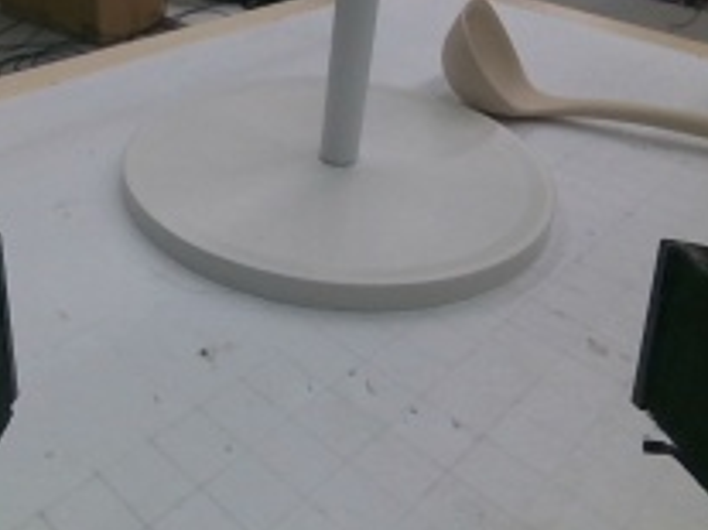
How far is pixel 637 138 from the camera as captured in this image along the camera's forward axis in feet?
1.50

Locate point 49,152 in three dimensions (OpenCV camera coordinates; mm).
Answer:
(-160, -59, 369)

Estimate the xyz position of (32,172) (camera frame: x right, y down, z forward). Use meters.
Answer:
(-0.160, -0.046, 0.351)

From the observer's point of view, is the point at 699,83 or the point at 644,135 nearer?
the point at 644,135

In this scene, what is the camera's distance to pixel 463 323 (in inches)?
11.70

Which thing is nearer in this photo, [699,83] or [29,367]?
[29,367]

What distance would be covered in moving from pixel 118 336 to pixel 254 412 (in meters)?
0.06

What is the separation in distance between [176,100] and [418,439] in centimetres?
27.5

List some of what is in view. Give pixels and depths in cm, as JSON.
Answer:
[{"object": "stand", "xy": [347, 193], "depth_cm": 34.5}]

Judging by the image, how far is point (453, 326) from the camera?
0.29m

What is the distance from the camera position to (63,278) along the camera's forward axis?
11.32 inches

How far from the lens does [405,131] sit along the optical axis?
0.41 meters

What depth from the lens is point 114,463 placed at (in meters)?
0.22

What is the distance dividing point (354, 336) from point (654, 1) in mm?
3274

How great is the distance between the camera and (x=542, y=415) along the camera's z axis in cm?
26.2

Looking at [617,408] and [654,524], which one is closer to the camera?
[654,524]

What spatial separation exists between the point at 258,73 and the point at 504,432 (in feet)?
1.03

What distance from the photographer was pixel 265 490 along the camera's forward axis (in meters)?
0.22
